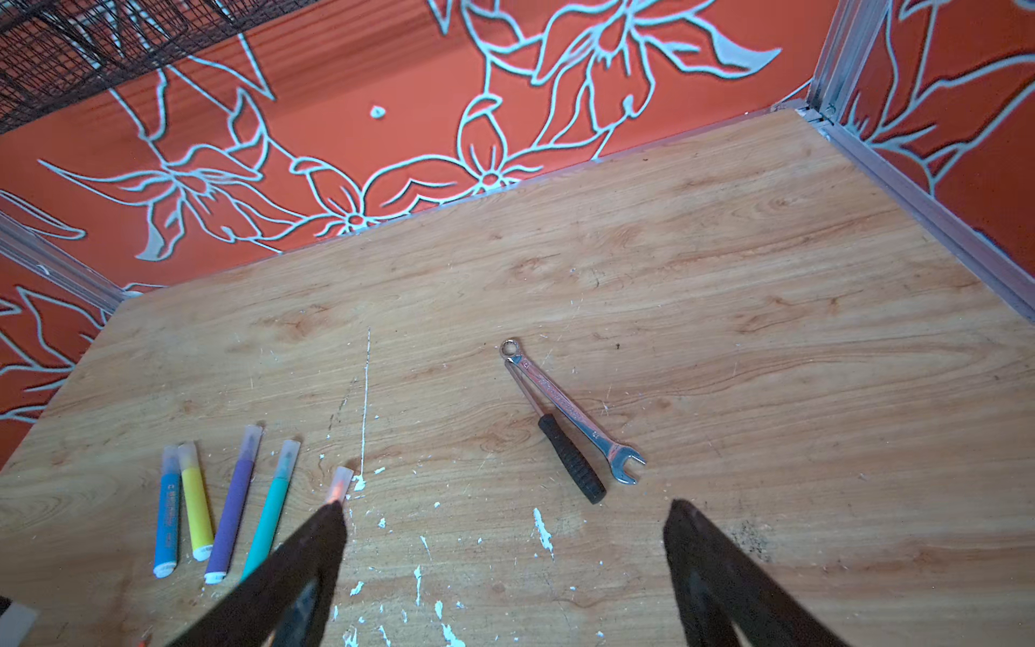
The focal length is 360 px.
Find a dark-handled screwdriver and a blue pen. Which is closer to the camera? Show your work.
Dark-handled screwdriver: at (572, 465), depth: about 27.6 cm
Blue pen: at (167, 521), depth: about 35.7 cm
Depths: 27.6 < 35.7
Closer to the camera: dark-handled screwdriver
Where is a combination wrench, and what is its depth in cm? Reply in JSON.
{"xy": [572, 414], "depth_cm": 31.3}
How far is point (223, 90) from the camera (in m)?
0.451
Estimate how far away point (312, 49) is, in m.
0.425
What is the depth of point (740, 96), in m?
0.486
